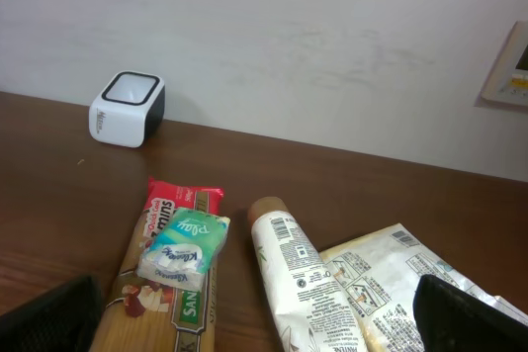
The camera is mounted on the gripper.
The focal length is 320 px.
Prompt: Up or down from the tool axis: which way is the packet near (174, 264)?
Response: It's down in the gripper's frame.

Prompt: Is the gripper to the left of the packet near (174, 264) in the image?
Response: no

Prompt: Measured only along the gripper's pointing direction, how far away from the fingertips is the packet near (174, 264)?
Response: About 11.7 cm along the axis.

